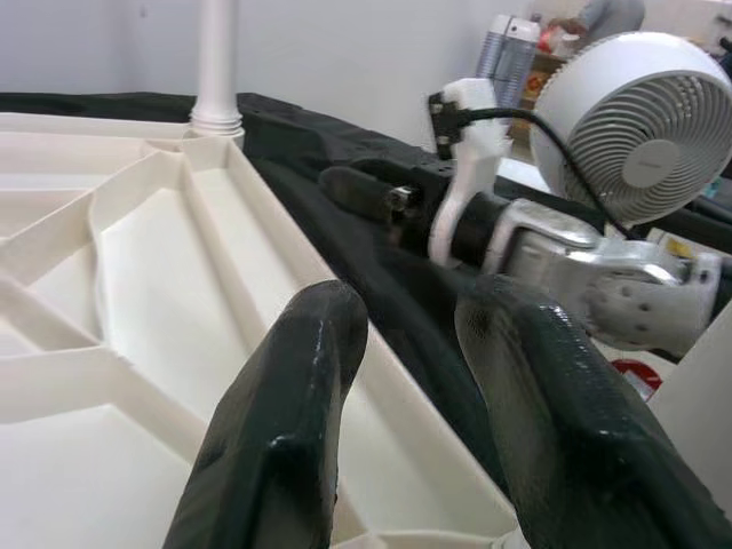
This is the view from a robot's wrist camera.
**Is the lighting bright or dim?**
Bright

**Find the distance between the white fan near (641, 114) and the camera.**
Approx. 16.1 inches.

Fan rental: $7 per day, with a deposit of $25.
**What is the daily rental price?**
$7 per day

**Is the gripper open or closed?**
The gripper is open, with a gap between its two dark fingers.

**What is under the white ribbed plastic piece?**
A black cloth-like covering is under it.

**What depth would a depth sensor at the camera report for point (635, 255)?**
Approx. 10.0 inches.

